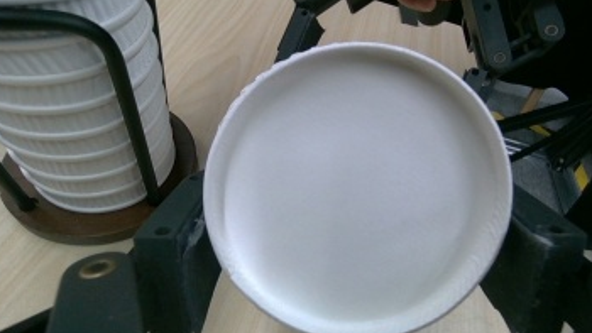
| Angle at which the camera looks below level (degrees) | 50 |
